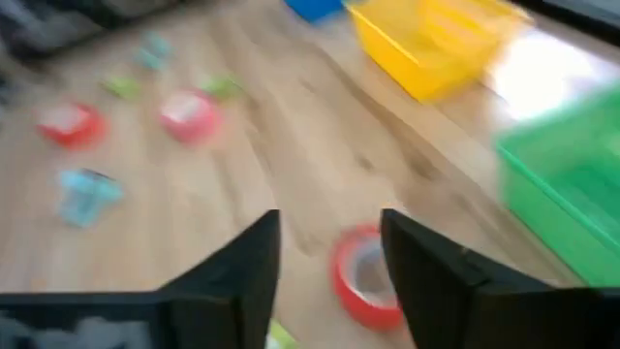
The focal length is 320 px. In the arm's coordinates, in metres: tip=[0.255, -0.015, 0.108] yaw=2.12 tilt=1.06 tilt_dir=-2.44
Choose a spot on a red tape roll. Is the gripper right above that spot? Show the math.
Red tape roll: at (378, 315)
Going straight down, the gripper lands at: (372, 317)
Error right in the picture ≈ 0.004 m
Error up in the picture ≈ 0.000 m
Picture right, in the arm's axes = (cos(yaw), sin(yaw)) = (cos(2.12), sin(2.12)) = (-0.522, 0.853)
Picture up, in the arm's axes = (-sin(yaw), cos(yaw)) = (-0.853, -0.522)
Move = error right × picture right + error up × picture up = 0.004 × (-0.522, 0.853) + 0.000 × (-0.853, -0.522) = (-0.002, 0.003) m
Goal = tip + move = (0.255, -0.015) + (-0.002, 0.003) = (0.253, -0.012) m
Distance to move = √((-0.002)² + 0.003²) = 0.004 m
Lined up (within 0.02 m)? 0.004 < 0.02, so yes
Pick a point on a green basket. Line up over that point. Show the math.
Green basket: at (558, 151)
Going straight down, the gripper lands at: (372, 317)
Error right in the picture ≈ 0.146 m
Error up in the picture ≈ 0.099 m
Picture right, in the arm's axes = (cos(yaw), sin(yaw)) = (cos(2.12), sin(2.12)) = (-0.522, 0.853)
Picture up, in the arm's axes = (-sin(yaw), cos(yaw)) = (-0.853, -0.522)
Move = error right × picture right + error up × picture up = 0.146 × (-0.522, 0.853) + 0.099 × (-0.853, -0.522) = (-0.161, 0.073) m
Goal = tip + move = (0.255, -0.015) + (-0.161, 0.073) = (0.094, 0.058) m
Distance to move = √((-0.161)² + 0.073²) = 0.177 m
Lined up before moving (within 0.02 m)? 0.177 ≥ 0.02, so no
